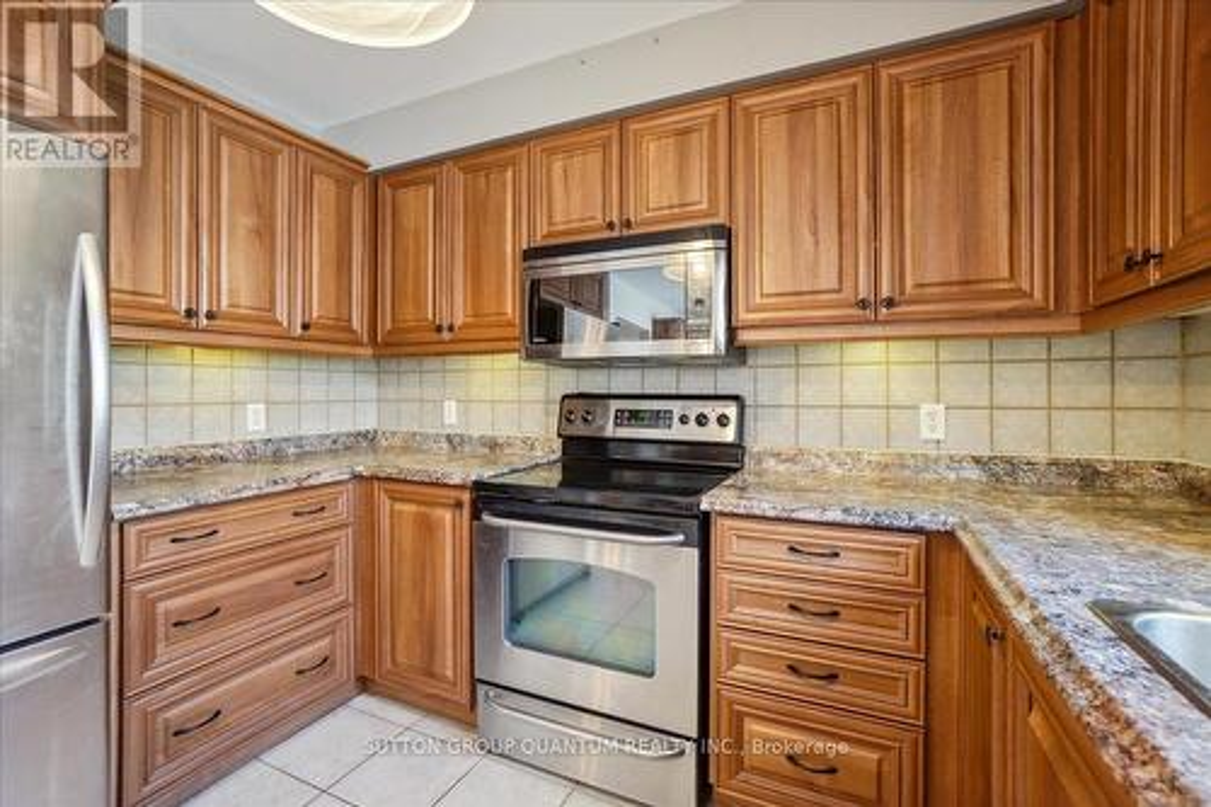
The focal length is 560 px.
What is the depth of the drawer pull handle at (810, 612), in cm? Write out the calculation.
Endpoints: (786, 607), (839, 615)
True size ≈ 13.8 cm
Size in the image = √((839 − 786)² + (615 − 607)²) = 54 px
Distance = focal length × true size / size in the image = 560 × 13.8 / 54 = 143.1 cm
